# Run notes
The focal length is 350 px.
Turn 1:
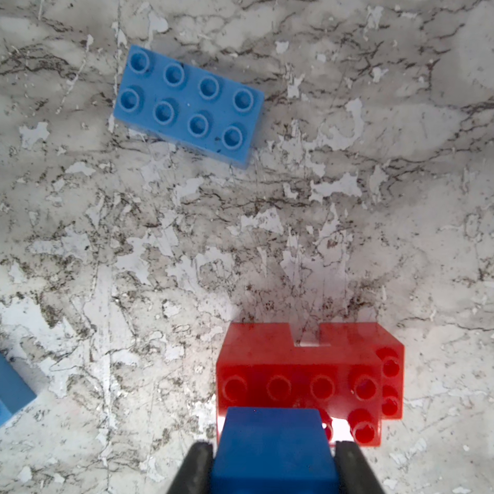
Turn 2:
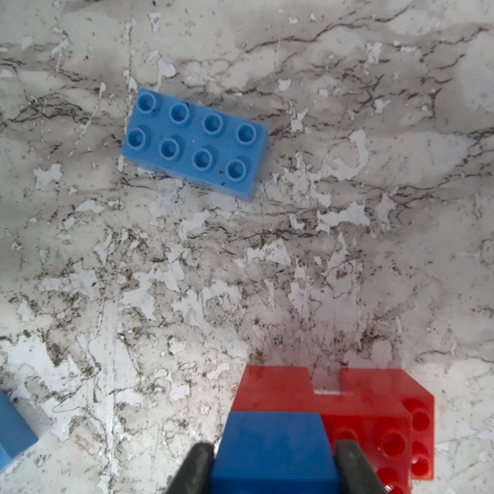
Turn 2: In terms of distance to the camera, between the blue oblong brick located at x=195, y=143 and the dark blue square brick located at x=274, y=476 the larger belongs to the blue oblong brick.
